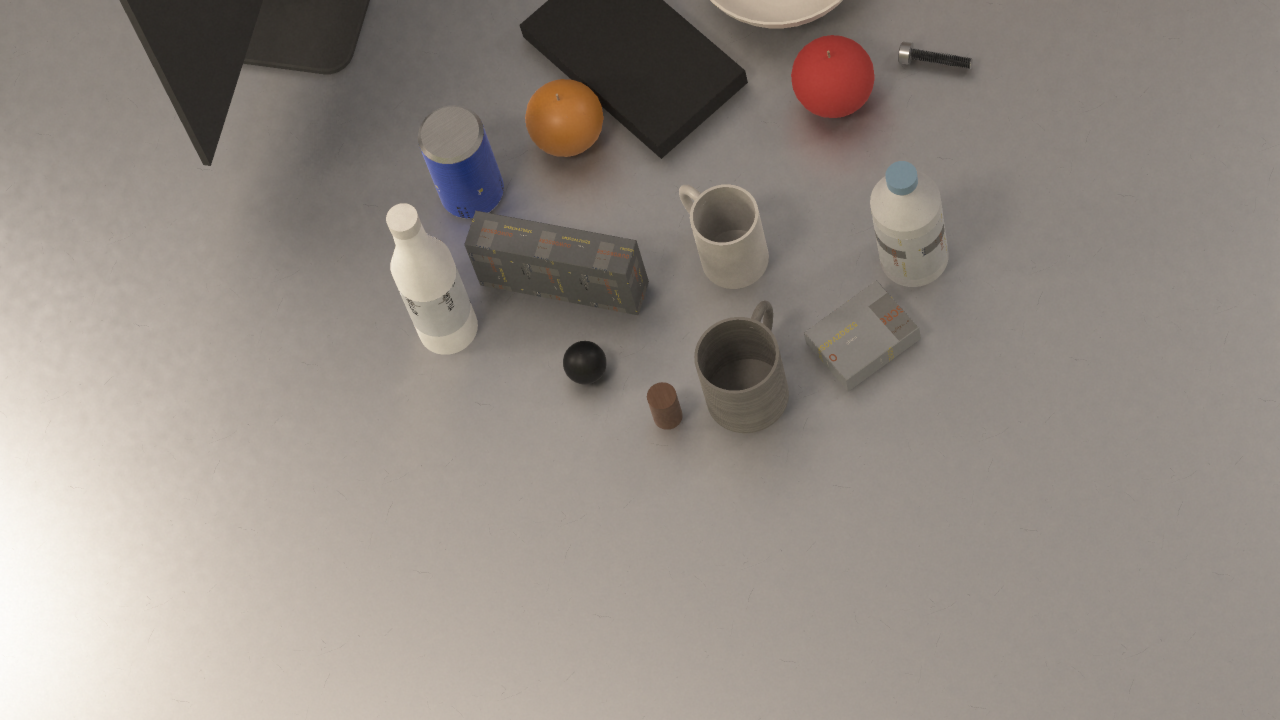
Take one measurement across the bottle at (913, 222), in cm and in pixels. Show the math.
Real size ~ 6.7 cm
Edges: (874, 229), (943, 218)
Apparent size = sqrt((943 - 874)**2 + (229 - 218)**2) = 70 px
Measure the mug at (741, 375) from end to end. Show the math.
Real size ~ 11.3 cm
Edges: (730, 318), (752, 432)
Apparent size = sqrt((752 - 730)**2 + (432 - 318)**2) = 116 px
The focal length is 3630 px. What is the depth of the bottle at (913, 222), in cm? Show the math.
Depth = focal length * real size / apparent size = 3630 * 6.7 / 70 = 347.4 cm
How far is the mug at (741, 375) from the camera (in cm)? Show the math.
Depth = focal length * real size / apparent size = 3630 * 11.3 / 116 = 353.6 cm
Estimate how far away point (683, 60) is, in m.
3.673
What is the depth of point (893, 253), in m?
3.498
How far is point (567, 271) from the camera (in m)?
3.534
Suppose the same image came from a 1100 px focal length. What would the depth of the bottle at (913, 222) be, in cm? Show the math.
Depth = focal length * real size / apparent size = 1100 * 6.7 / 70 = 105.3 cm
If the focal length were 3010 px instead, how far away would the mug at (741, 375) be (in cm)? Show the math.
Depth = focal length * real size / apparent size = 3010 * 11.3 / 116 = 293.2 cm
